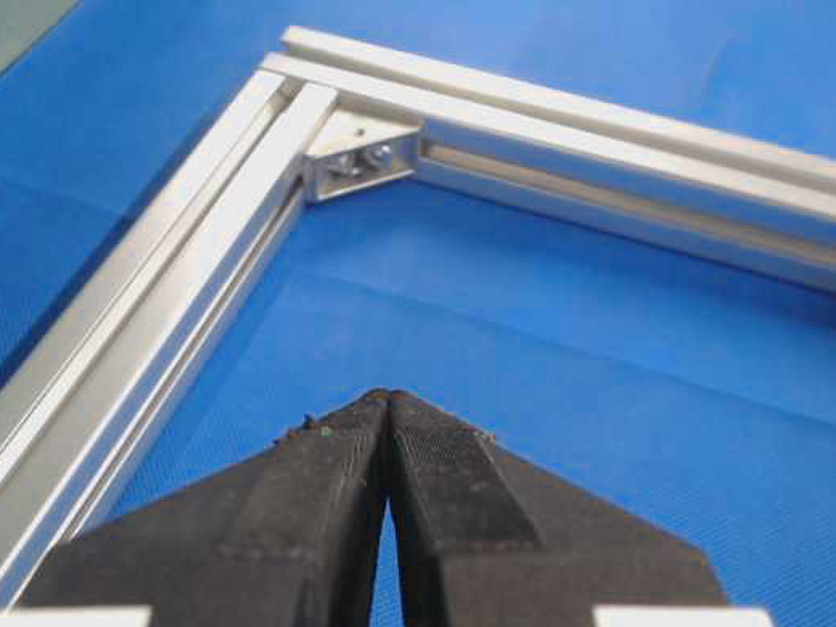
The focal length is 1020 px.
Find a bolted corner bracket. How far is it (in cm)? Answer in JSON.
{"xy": [362, 151], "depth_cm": 32.9}
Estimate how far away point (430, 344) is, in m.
0.30
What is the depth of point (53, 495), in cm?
22.8
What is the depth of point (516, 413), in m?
0.29
